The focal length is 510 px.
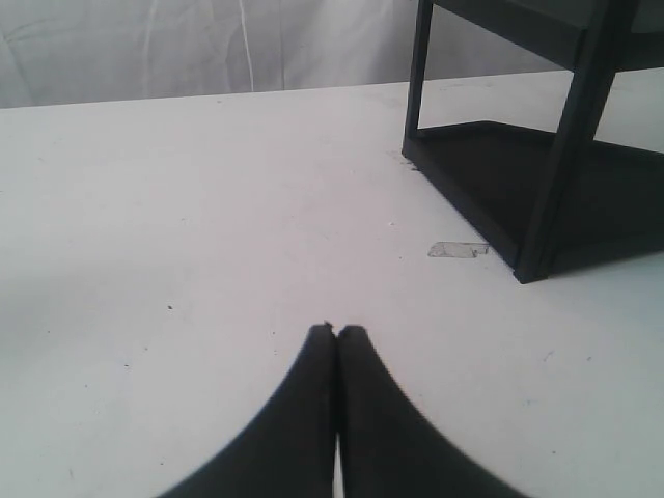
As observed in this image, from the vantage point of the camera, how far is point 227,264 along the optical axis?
0.443m

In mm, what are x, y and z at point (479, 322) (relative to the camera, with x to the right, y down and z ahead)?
(113, 73, 387)

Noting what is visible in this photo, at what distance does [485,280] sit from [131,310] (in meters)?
0.285

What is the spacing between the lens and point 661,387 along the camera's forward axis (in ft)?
1.101

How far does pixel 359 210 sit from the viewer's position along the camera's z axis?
52.5cm

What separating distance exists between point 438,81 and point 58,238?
645mm

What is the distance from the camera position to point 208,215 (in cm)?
51.1

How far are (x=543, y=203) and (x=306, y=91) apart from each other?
0.520m

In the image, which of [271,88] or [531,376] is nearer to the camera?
[531,376]

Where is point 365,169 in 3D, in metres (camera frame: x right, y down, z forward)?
(0.042, -0.067, 0.602)

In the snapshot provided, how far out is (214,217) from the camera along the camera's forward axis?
50.7cm

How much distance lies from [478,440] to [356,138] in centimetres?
45.2

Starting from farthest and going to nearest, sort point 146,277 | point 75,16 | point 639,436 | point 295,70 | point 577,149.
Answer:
point 295,70, point 75,16, point 146,277, point 577,149, point 639,436

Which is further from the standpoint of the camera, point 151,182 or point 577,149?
point 151,182

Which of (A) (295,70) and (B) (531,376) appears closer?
(B) (531,376)

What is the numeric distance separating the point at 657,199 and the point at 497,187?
0.152 metres

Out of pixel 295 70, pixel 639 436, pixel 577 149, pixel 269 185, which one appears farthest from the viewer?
pixel 295 70

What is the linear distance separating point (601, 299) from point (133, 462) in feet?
1.170

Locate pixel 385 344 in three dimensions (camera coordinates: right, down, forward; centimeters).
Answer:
(3.9, 8.5, 36.4)

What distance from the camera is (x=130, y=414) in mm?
312

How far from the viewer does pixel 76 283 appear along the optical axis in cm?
41.9

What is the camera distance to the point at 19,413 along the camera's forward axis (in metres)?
0.311

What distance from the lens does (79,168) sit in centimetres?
59.0
